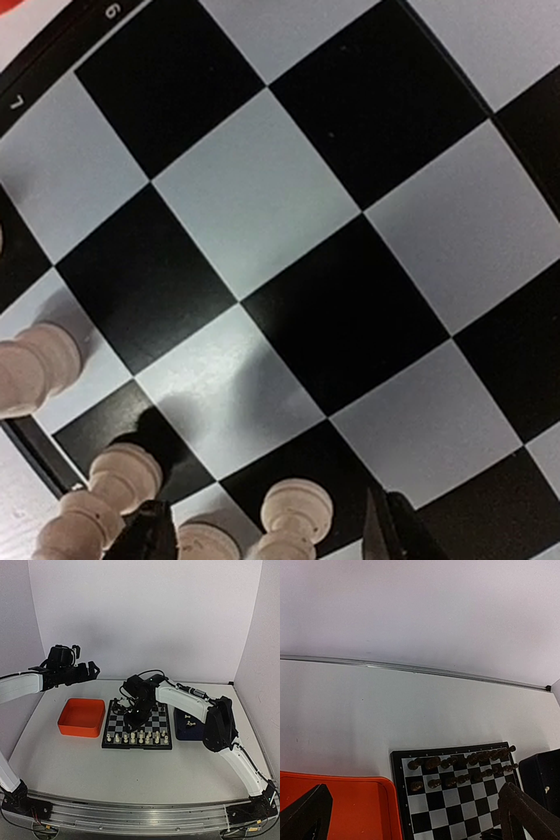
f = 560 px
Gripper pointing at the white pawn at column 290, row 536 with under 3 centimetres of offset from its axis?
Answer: Yep.
